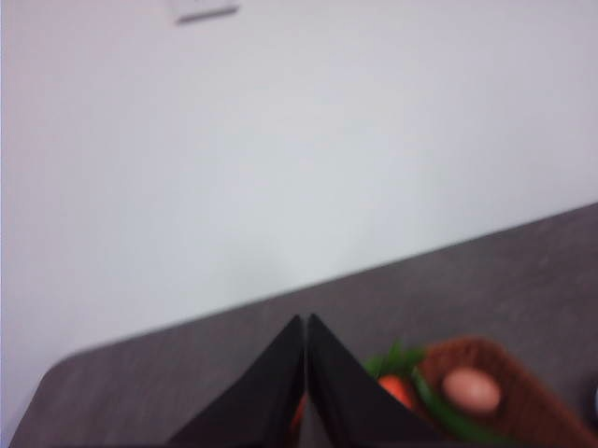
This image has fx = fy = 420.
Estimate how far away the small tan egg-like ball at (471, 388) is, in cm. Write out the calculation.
Real size ≈ 4.7 cm
Edges: (471, 368), (471, 413)
Size in pixels = 413 - 368 = 45 px
Distance from the camera = focal length * real size / size in pixels = 420 * 4.7 / 45 = 43.9 cm
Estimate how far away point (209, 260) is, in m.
0.74
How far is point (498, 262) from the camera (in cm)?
75.8
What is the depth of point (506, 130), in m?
0.79
